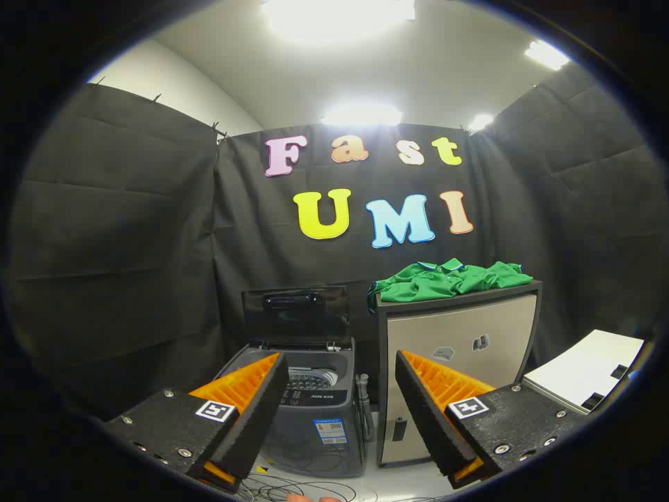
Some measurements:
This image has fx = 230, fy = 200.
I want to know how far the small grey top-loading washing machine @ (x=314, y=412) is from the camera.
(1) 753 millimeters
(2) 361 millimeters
(2)

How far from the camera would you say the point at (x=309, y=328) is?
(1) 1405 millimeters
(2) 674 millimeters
(2)

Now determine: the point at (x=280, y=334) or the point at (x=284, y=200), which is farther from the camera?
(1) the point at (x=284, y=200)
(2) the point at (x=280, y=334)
(1)

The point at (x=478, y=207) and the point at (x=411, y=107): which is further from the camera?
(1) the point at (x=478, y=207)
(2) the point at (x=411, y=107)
(2)

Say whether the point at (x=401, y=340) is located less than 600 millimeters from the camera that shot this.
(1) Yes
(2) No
(1)

